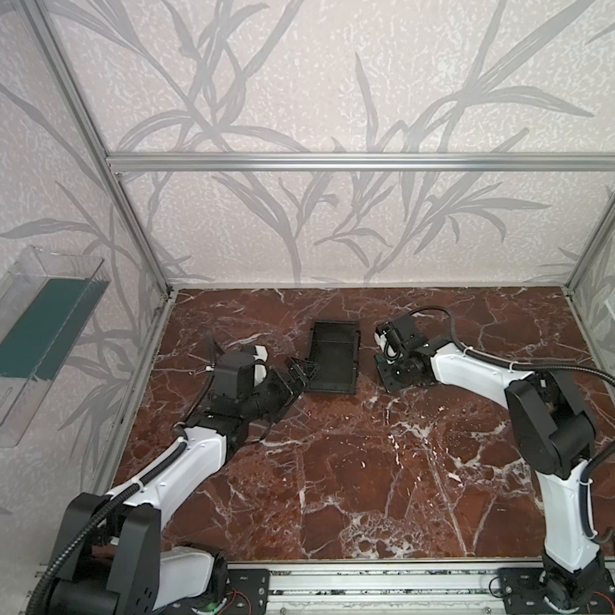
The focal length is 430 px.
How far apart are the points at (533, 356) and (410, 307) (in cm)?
34.2
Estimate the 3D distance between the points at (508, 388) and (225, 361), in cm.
42.8
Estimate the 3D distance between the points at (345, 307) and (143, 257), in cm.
55.5
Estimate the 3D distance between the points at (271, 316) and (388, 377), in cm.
42.1
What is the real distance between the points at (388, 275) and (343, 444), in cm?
52.6
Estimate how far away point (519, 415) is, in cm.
55.7
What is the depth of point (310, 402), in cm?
100.3
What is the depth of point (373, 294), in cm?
121.9
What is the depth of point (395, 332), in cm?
82.7
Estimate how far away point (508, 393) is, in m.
0.560
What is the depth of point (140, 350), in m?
1.152
